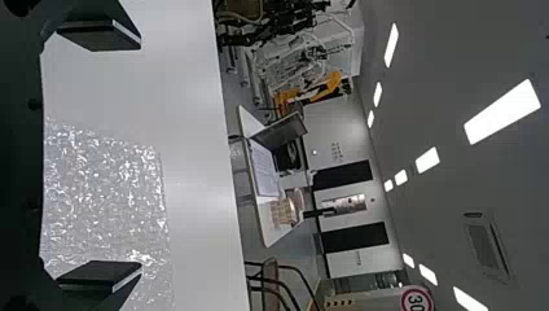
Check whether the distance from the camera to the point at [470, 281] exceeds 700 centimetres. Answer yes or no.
no
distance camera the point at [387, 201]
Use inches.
The depth is 349.2 inches.
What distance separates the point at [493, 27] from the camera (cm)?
254.2 centimetres from the camera.
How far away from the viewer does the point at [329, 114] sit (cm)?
882.5 centimetres.
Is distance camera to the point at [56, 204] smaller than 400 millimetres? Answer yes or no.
yes
